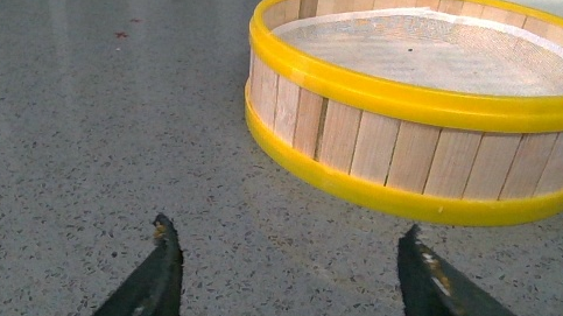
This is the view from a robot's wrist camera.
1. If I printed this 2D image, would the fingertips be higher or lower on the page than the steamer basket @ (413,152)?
lower
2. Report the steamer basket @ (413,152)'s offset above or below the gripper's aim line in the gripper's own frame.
down by 0.037 m
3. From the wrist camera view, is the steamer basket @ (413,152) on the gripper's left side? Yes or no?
no
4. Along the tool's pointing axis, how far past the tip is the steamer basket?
0.108 m
